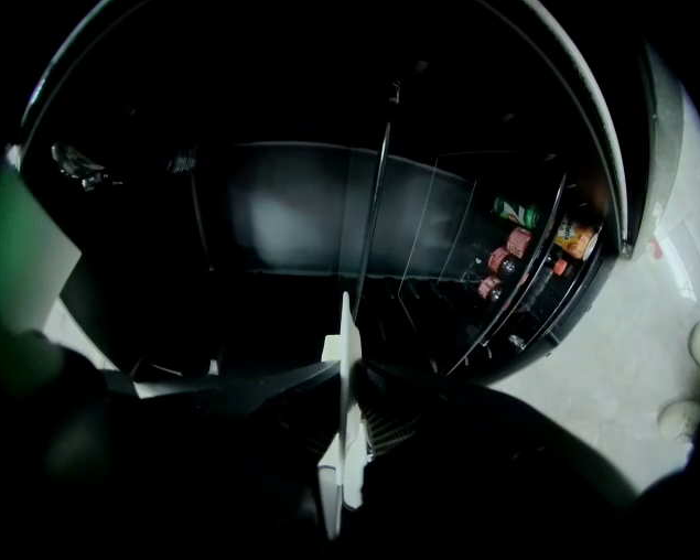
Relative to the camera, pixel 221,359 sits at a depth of 7.7 inches.
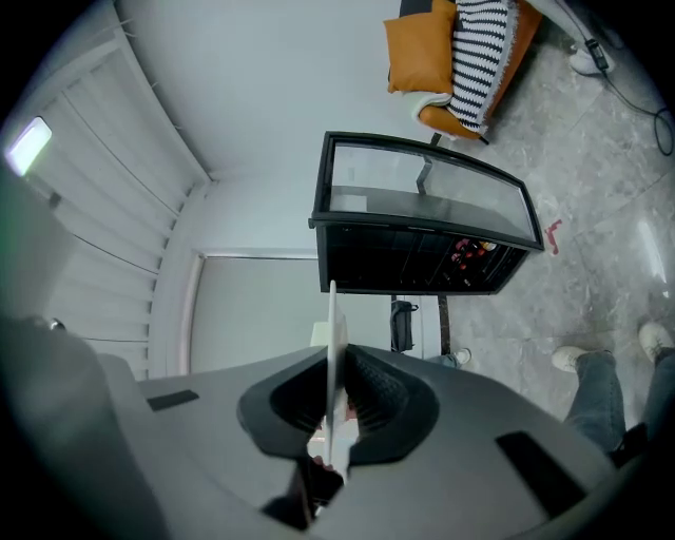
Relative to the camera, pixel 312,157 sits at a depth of 58.6 inches.
